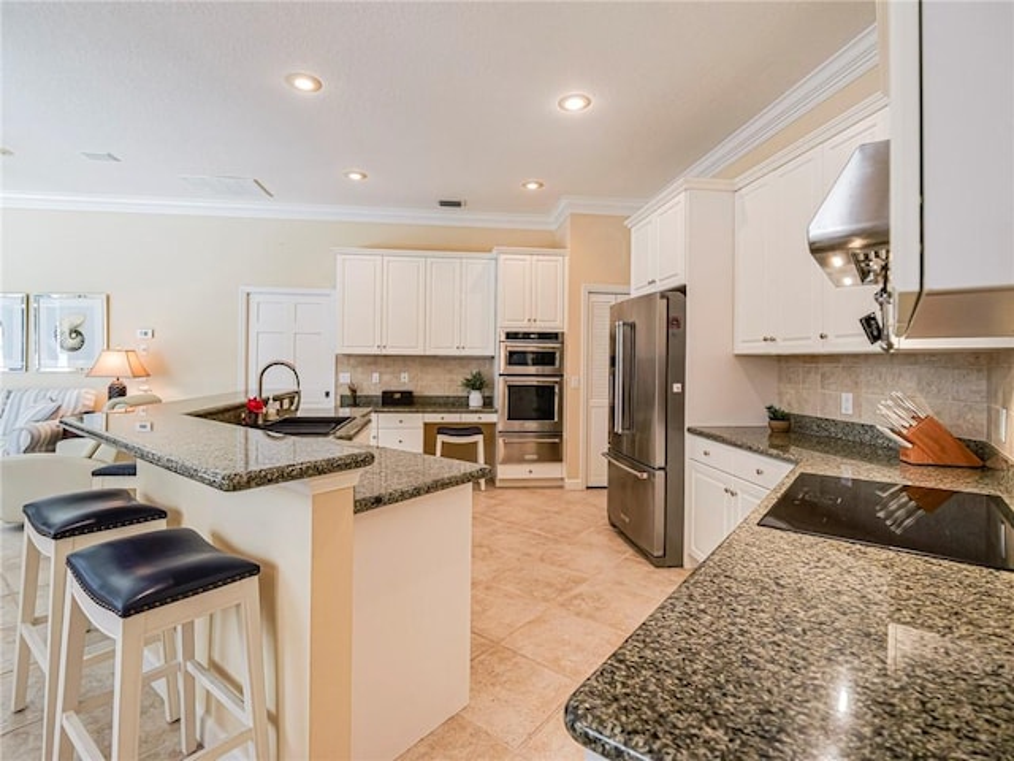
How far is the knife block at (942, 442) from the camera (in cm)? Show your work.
Opposite edges: (899, 458), (983, 462)
Real size ≈ 33.3 cm
Size in pixels = √((983 − 899)² + (462 − 458)²) = 84 px
Focal length ≈ 490 px
Depth = focal length × real size ÷ size in pixels = 490 × 33.3 ÷ 84 = 194.2 cm
